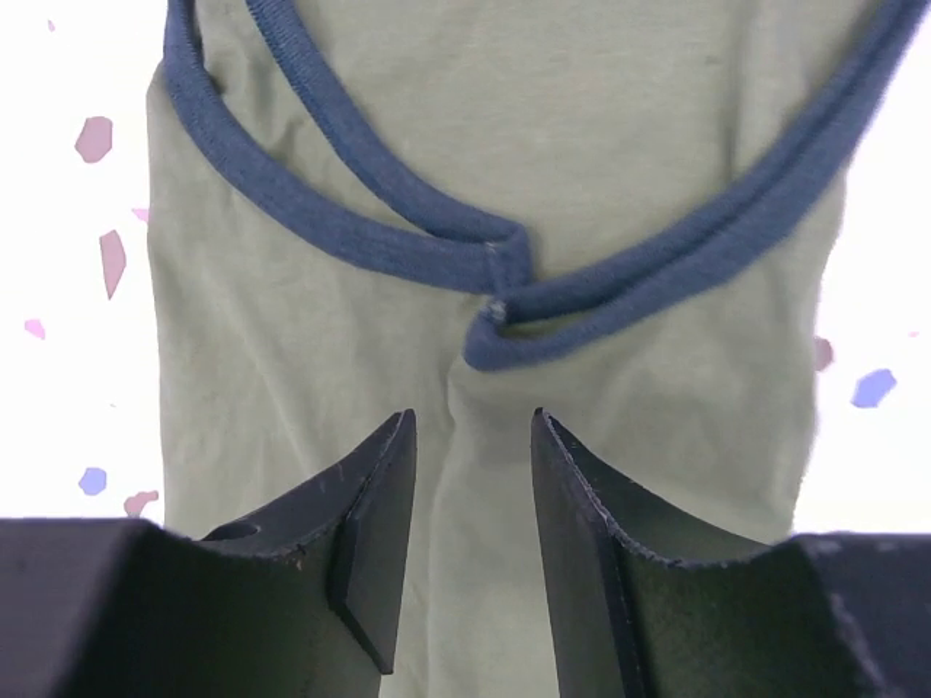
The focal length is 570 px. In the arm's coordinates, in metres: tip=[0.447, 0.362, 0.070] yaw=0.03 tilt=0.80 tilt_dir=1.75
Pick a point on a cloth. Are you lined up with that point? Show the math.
Cloth: pixel (589, 130)
Spot straight below the gripper: (493, 400)
Offset right in the picture ≈ 0.031 m
Offset up in the picture ≈ 0.087 m
Picture right, in the arm's axes = (cos(yaw), sin(yaw)) = (cos(0.03), sin(0.03)) = (1.000, 0.030)
Picture up, in the arm's axes = (-sin(yaw), cos(yaw)) = (-0.030, 1.000)
Move = offset right × picture right + offset up × picture up = 0.031 × (1.000, 0.030) + 0.087 × (-0.030, 1.000) = (0.028, 0.088) m
New position = tip + move = (0.447, 0.362) + (0.028, 0.088) = (0.475, 0.450) m
Length of the move = √(0.028² + 0.088²) = 0.092 m
Lined up (within 0.02 m)? 0.092 ≥ 0.02, so no
